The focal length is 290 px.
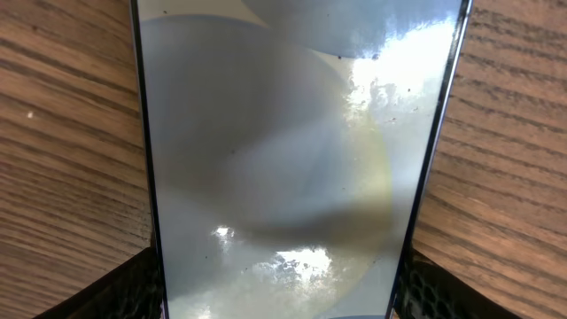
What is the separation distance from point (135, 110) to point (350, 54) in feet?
0.20

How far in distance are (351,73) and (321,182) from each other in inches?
1.13

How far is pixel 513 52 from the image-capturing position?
7.6cm

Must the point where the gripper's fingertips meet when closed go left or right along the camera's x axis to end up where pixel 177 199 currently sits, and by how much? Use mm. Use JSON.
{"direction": "left", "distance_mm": 28}

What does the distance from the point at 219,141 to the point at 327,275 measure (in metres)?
0.05

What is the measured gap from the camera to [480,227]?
9.4 centimetres

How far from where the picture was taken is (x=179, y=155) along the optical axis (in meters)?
0.08

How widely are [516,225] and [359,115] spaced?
7.0 cm

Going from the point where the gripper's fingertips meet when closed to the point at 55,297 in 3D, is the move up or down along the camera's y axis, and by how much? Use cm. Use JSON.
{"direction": "down", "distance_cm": 1.8}

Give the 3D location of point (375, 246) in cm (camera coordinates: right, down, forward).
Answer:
(2.7, 2.5, 8.4)

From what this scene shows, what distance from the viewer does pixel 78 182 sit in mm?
91

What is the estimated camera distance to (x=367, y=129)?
0.07m

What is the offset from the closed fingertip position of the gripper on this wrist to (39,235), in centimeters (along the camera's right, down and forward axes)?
(-8.3, -0.8, 0.3)

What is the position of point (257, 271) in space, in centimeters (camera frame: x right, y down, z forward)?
(-0.8, 3.3, 8.6)

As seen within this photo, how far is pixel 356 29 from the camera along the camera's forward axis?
64 millimetres

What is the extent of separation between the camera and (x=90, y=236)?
98mm

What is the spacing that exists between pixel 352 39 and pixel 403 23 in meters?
0.01

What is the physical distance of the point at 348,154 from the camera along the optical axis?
0.245 ft

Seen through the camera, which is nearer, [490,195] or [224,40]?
[224,40]

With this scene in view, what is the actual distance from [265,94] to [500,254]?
9.6 cm

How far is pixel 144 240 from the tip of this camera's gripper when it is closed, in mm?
47

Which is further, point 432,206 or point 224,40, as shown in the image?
point 432,206

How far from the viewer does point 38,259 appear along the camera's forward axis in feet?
0.33

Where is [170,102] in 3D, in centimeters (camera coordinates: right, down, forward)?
(-2.9, -1.4, 7.2)

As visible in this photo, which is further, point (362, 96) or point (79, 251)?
point (79, 251)
